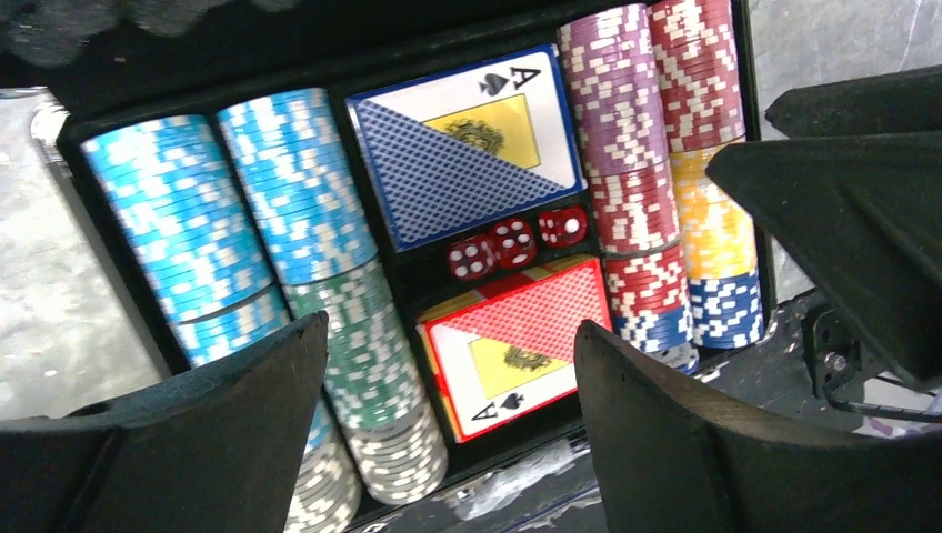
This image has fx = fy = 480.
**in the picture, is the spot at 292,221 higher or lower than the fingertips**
higher

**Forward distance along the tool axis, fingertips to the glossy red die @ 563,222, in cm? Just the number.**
8.1

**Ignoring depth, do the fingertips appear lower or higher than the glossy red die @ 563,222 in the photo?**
lower

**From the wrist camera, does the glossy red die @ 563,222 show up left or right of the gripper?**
right

